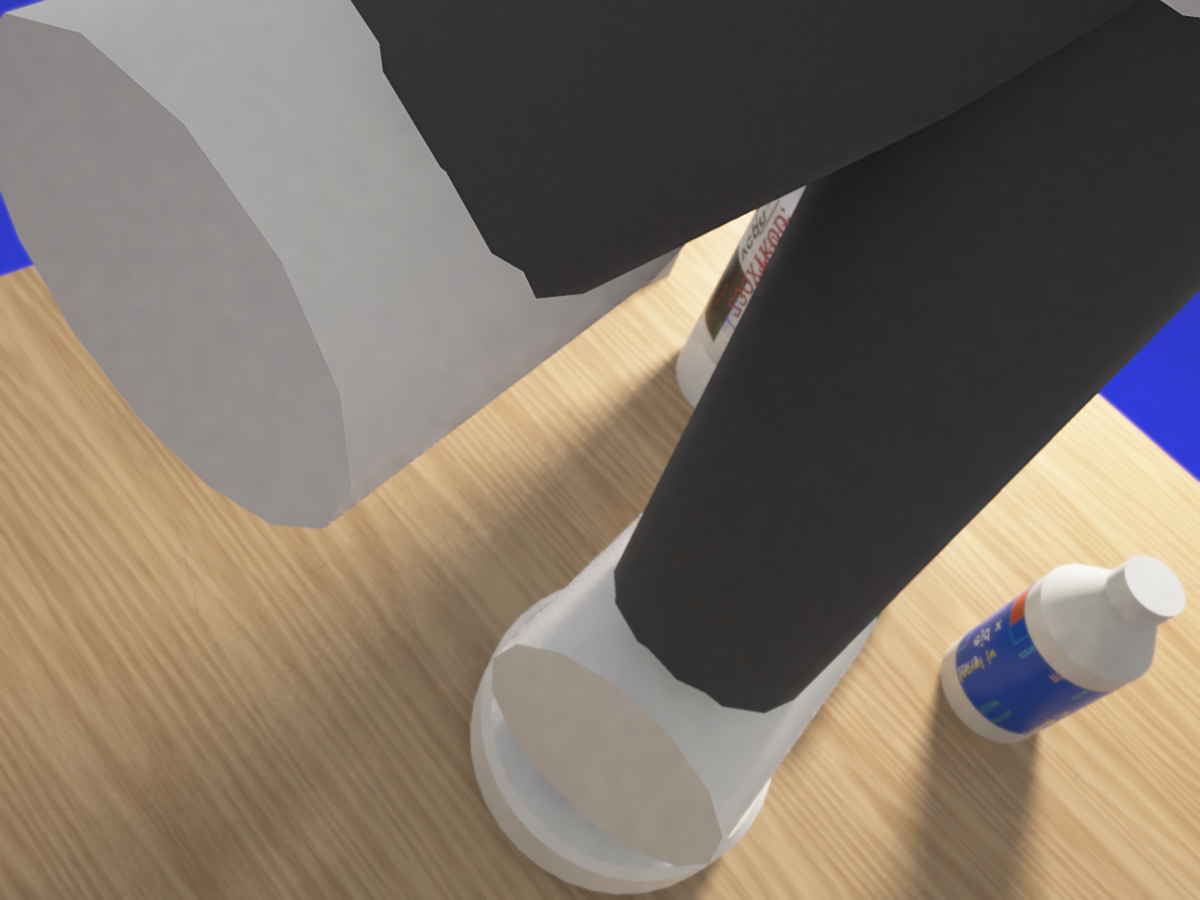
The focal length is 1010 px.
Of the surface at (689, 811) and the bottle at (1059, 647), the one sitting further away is the bottle at (1059, 647).
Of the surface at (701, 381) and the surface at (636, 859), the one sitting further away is the surface at (701, 381).
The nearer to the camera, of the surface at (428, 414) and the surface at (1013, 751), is the surface at (428, 414).
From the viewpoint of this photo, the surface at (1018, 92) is 16.5 cm away.
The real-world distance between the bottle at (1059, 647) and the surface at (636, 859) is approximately 21.8 cm.
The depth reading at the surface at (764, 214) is 51.1 cm.
